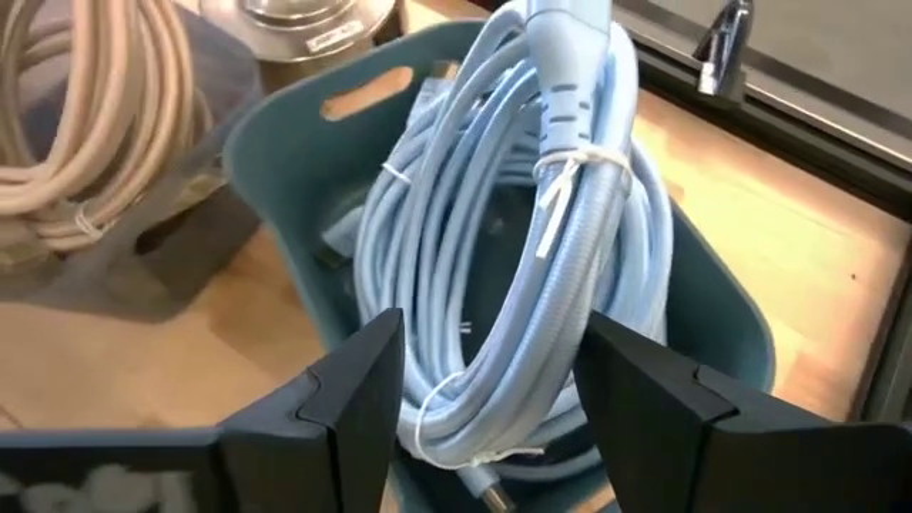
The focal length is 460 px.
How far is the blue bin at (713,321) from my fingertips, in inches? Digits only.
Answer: 4.8
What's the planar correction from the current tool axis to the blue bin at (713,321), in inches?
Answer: 3.7 right, 1.4 down
